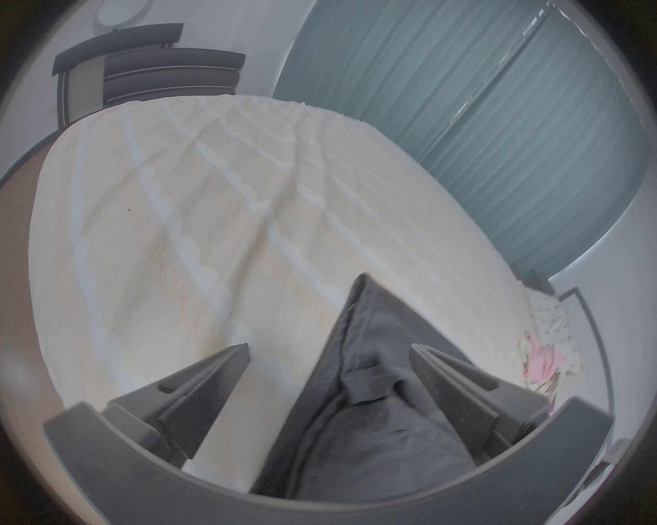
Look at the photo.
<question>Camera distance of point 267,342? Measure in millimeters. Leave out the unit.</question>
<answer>107</answer>
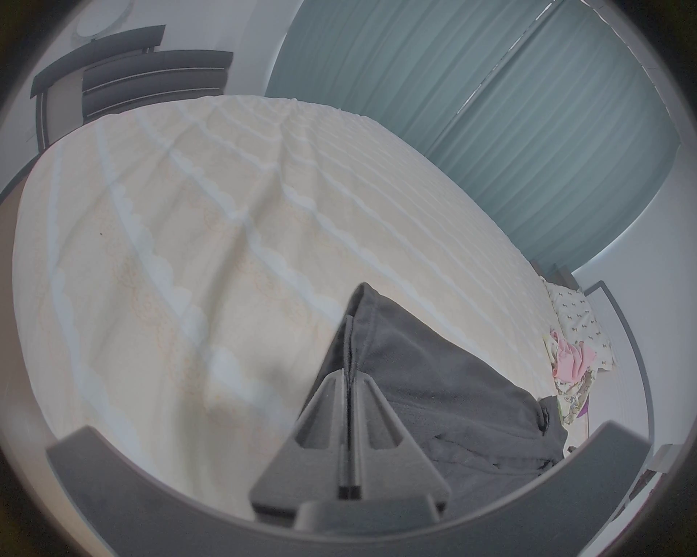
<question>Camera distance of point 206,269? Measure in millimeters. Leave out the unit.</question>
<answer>101</answer>
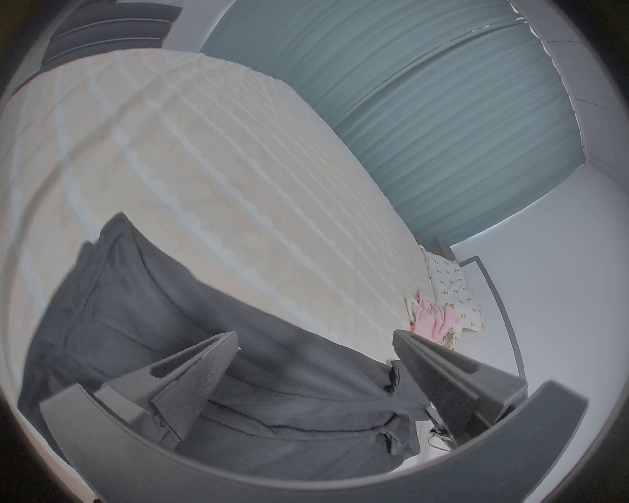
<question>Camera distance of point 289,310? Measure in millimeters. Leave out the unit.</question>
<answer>197</answer>
